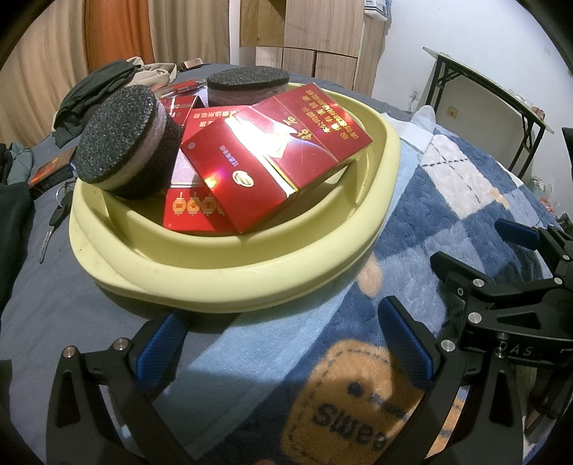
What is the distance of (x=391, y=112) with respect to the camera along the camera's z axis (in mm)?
261

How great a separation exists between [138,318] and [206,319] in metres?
0.040

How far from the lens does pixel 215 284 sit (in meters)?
0.074

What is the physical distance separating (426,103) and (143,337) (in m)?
1.619

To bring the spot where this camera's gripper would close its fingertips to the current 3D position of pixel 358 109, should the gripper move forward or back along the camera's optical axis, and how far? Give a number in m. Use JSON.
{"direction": "forward", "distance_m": 0.050}

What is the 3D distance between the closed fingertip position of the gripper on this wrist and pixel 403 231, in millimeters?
88

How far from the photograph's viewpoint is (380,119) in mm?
167

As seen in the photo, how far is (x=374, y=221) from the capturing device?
3.90 inches

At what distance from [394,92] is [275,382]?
201.9 cm

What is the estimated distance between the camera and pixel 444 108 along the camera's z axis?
117.1 cm

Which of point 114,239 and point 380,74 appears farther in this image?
point 380,74

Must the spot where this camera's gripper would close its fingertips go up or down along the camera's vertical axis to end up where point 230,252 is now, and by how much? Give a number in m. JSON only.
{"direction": "up", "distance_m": 0.027}

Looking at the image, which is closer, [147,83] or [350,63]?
[147,83]

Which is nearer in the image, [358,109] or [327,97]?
[327,97]

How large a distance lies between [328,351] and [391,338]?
3.1cm

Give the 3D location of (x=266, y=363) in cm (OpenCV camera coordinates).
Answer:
(-0.8, 5.8, 8.7)

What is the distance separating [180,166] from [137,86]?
57 millimetres

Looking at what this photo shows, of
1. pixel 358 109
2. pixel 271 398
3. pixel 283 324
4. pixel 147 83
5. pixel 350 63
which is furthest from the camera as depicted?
pixel 350 63

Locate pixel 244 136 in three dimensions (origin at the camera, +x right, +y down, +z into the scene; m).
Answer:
(-0.018, -0.045, 0.092)

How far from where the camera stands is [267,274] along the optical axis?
77 mm

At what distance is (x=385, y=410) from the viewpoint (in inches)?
2.84

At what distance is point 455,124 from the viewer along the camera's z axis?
1183 mm

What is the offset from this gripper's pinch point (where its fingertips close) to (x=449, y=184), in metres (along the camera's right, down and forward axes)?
(0.153, -0.082, 0.028)

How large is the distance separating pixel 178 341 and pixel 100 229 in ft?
0.215

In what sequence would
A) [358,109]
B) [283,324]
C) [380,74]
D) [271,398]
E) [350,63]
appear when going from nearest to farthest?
[271,398]
[283,324]
[358,109]
[350,63]
[380,74]

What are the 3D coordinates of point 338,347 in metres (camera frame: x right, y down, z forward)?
(0.026, 0.054, 0.093)

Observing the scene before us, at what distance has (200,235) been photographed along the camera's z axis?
0.332 feet
